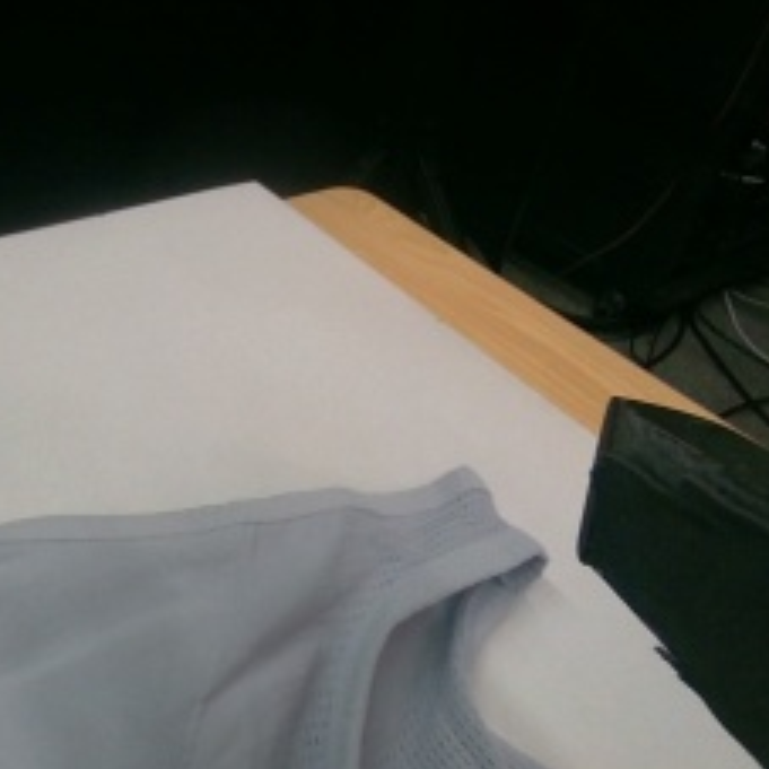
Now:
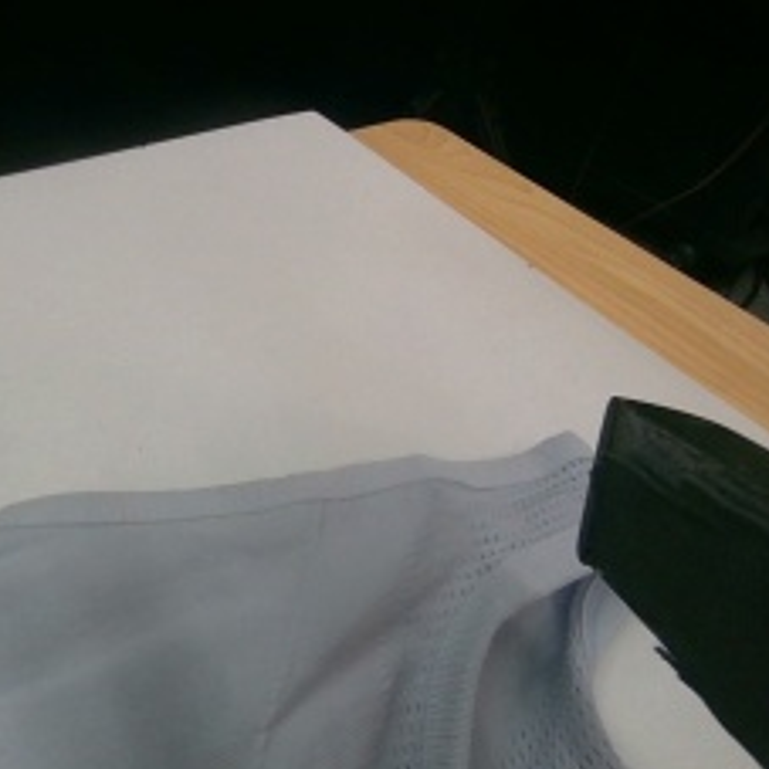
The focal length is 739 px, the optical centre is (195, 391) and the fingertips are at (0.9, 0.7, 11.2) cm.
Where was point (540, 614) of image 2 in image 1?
[431, 617]
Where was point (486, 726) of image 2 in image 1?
[380, 706]
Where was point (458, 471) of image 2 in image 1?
[369, 500]
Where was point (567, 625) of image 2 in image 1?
[452, 626]
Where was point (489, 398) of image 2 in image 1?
[399, 437]
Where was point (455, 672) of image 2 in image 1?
[358, 663]
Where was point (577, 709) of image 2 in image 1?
[457, 692]
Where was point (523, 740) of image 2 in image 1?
[413, 715]
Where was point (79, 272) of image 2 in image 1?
[43, 329]
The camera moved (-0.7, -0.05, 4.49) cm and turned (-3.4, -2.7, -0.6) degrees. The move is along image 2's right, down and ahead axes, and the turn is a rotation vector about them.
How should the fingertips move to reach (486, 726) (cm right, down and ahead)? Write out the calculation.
Match in image 1: (380, 706)
Lens distortion: small
Corrected for the turn = (380, 706) rotated by (3.4, 2.7, 0.6) degrees = (410, 661)
Shift in x = 410 - 486 = -76 px
Pixels from centre = 410 - 195 = 215 px
Depth = (focal length × move right - pixels from centre × move ahead) / shift = (739 × (-0.7) - 215 × 4.49) / (-76) = (-517.3 - 965.35) / (-76) = -1482.65 / (-76) = 19.5 cm
Right of the camera = (x - centre x) × depth / focal length = (486 - 195) × 19.5 / 739 = 7.7 cm
Down from the camera = (y - centre y) × depth / focal length = (726 - 391) × 19.5 / 739 = 8.8 cm
From the fingertips = (right, down, depth) - fingertips = (7.7, 8.8, 19.5) - (0.9, 0.7, 11.2) = (6.8, 8.1, 8.3) cm
Between the fingers? no
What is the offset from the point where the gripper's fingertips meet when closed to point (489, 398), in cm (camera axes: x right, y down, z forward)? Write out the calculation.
Match in image 1: (399, 437)
Lens distortion: small
Corrected for the turn = (399, 437) rotated by (3.4, 2.7, 0.6) degrees = (436, 396)
Shift in x = 436 - 489 = -53 px
Pixels from centre = 436 - 195 = 241 px
Depth = (focal length × move right - pixels from centre × move ahead) / shift = (739 × (-0.7) - 241 × 4.49) / (-53) = (-517.3 - 1082.09) / (-53) = -1599.39 / (-53) = 30.2 cm
Right of the camera = (x - centre x) × depth / focal length = (489 - 195) × 30.2 / 739 = 12.0 cm
Down from the camera = (y - centre y) × depth / focal length = (398 - 391) × 30.2 / 739 = 0.3 cm
From the fingertips = (right, down, depth) - fingertips = (12.0, 0.3, 30.2) - (0.9, 0.7, 11.2) = (11.1, -0.4, 19.0) cm
Between the fingers? no
